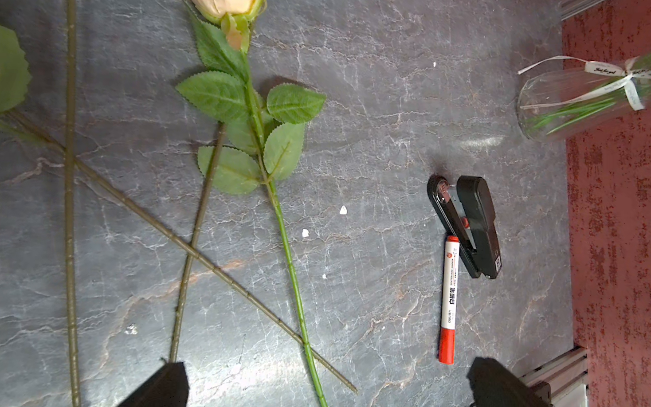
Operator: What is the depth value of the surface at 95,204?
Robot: Around 0.192 metres.
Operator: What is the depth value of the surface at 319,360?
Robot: Around 0.272 metres.
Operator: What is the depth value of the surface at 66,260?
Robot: Around 0.179 metres.
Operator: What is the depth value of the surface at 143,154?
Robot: Around 0.208 metres.
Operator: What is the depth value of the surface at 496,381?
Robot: Around 0.082 metres.
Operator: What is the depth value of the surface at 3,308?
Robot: Around 0.167 metres.
